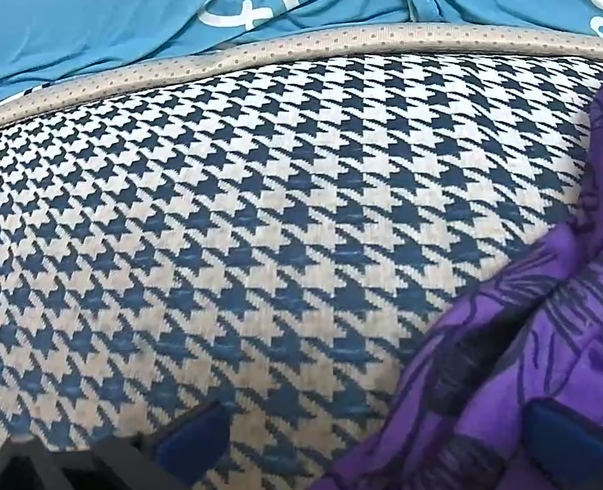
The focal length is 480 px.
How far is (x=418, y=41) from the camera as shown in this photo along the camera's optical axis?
30.7cm

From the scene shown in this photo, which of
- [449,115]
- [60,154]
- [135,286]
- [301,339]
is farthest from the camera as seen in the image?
[60,154]

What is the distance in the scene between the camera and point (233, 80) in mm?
316

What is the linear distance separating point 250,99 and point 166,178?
7.7 centimetres

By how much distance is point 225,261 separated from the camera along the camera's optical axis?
0.215 metres

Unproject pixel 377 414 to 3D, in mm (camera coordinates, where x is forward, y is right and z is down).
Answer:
(163, 26, 61)

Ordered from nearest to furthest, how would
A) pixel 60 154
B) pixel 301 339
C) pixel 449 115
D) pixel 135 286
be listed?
pixel 301 339 → pixel 135 286 → pixel 449 115 → pixel 60 154

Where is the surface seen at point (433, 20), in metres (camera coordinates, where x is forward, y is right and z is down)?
(0.312, 0.089, -0.166)

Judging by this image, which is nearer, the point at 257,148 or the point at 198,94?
the point at 257,148

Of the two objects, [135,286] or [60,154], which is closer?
[135,286]

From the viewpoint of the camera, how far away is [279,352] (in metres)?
0.184

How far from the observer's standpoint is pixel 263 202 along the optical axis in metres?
0.233

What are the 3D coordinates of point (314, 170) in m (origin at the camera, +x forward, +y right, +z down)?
(0.240, 0.006, -0.037)

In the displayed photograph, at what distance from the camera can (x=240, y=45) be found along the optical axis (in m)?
0.339

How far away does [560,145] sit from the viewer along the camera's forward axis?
0.753 feet

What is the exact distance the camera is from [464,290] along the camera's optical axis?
0.609ft

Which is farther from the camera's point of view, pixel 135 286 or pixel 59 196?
pixel 59 196

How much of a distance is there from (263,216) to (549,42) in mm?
246

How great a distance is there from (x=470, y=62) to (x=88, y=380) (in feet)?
0.952

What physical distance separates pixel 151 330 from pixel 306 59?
0.221 meters

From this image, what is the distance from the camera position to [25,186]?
0.283m

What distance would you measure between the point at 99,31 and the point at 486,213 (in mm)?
338

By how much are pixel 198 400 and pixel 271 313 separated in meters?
0.046
